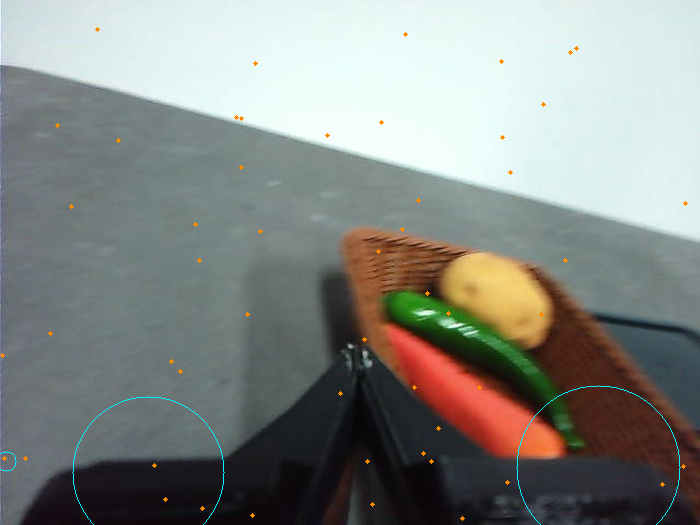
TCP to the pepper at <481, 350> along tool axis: 0.197 m.
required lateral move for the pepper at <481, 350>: Right.
